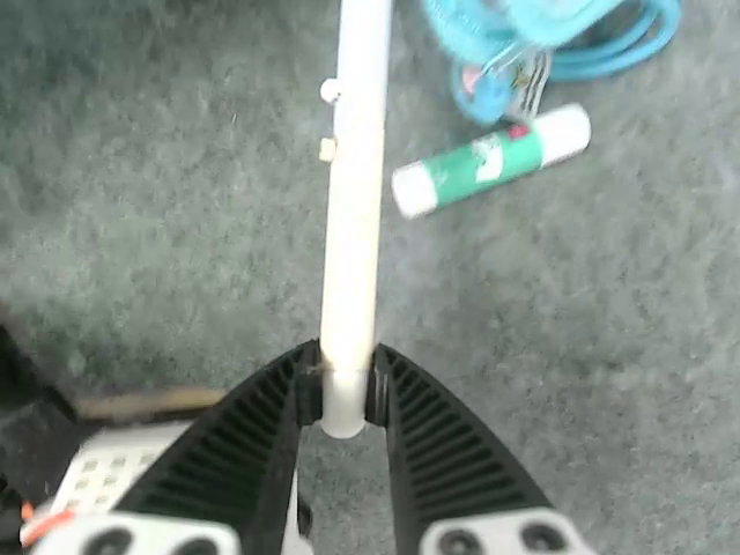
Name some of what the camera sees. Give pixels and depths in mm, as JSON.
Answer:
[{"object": "white cap", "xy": [565, 133], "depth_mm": 233}, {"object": "slim white pen", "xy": [353, 197], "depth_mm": 125}]

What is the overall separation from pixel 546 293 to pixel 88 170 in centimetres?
20.5

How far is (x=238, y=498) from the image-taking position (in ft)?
0.27

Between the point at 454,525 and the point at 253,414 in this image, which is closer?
the point at 454,525

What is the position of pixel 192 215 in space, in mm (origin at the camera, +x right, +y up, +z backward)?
(-79, 26, -218)

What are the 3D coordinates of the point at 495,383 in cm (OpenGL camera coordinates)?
(5.4, -5.0, -24.8)

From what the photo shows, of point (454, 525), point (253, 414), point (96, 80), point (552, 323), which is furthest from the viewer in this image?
point (552, 323)

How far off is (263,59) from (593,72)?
0.468 feet

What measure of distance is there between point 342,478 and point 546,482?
0.10m

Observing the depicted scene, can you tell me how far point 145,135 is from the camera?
212 millimetres

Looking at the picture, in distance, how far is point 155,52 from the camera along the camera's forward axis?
208mm

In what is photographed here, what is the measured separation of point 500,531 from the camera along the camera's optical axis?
0.07 meters

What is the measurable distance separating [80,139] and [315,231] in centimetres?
9.9

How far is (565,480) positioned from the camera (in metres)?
0.26

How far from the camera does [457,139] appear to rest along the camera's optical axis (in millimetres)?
228

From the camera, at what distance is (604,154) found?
0.24 meters

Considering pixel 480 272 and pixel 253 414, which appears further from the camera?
pixel 480 272

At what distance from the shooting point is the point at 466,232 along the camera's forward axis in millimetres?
235
